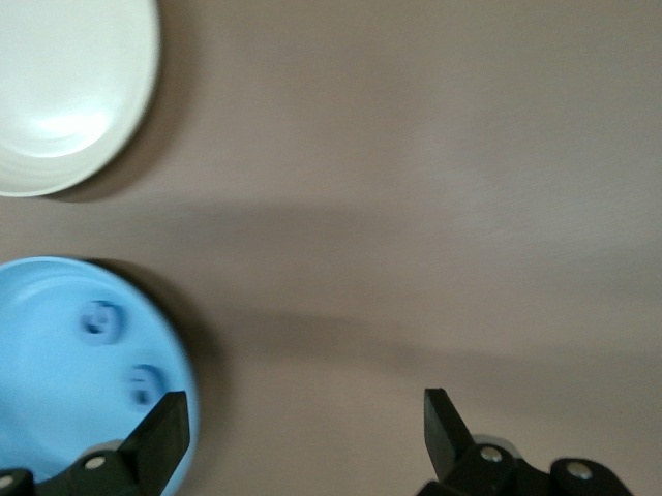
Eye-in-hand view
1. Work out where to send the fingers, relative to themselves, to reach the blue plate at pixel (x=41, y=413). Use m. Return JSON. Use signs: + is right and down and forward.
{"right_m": -0.206, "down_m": 0.078, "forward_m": 0.126}
